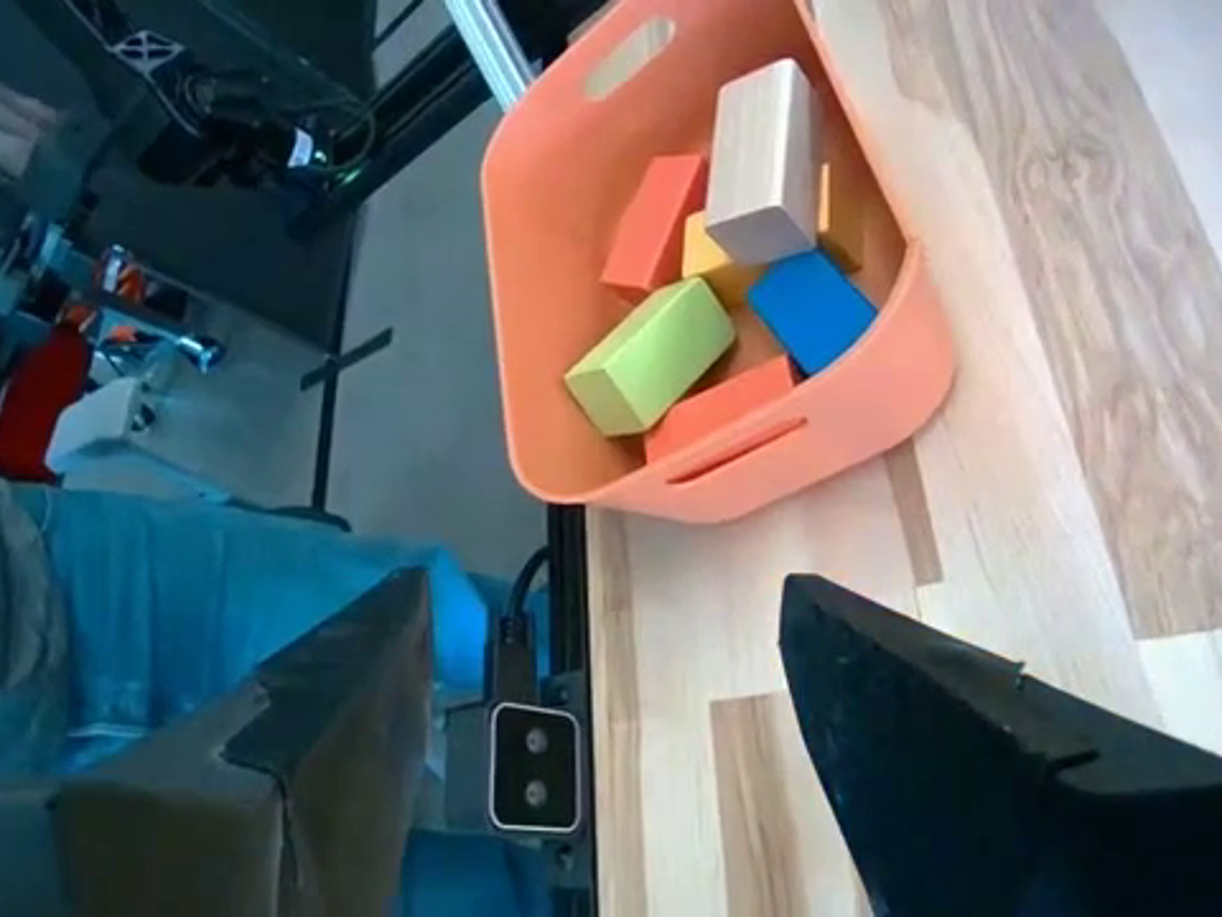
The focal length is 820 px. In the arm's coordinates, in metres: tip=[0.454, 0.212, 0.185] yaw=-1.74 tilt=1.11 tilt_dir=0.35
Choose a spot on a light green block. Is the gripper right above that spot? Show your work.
Light green block: pixel (645, 365)
Where the gripper would land: (1046, 774)
Offset right in the picture: about -0.075 m
Offset up in the picture: about 0.143 m
Picture right, in the arm's axes = (cos(yaw), sin(yaw)) = (cos(-1.74), sin(-1.74)) = (-0.168, -0.986)
Picture up, in the arm's axes = (-sin(yaw), cos(yaw)) = (0.986, -0.168)
Move = offset right * picture right + offset up * picture up = -0.075 * (-0.168, -0.986) + 0.143 * (0.986, -0.168) = (0.154, 0.050) m
Target = tip + move = (0.454, 0.212) + (0.154, 0.050) = (0.608, 0.262) m
Length of the move = sqrt(0.154^2 + 0.050^2) = 0.162 m
Lined up (within 0.02 m)? 0.162 >= 0.02, so no
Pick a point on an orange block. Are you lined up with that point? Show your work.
Orange block: pixel (645, 253)
Where the gripper would land: (1046, 774)
Offset right in the picture: about -0.079 m
Offset up in the picture: about 0.211 m
Picture right, in the arm's axes = (cos(yaw), sin(yaw)) = (cos(-1.74), sin(-1.74)) = (-0.168, -0.986)
Picture up, in the arm's axes = (-sin(yaw), cos(yaw)) = (0.986, -0.168)
Move = offset right * picture right + offset up * picture up = -0.079 * (-0.168, -0.986) + 0.211 * (0.986, -0.168) = (0.221, 0.042) m
Target = tip + move = (0.454, 0.212) + (0.221, 0.042) = (0.675, 0.254) m
Length of the move = sqrt(0.221^2 + 0.042^2) = 0.225 m
Lined up (within 0.02 m)? 0.225 >= 0.02, so no
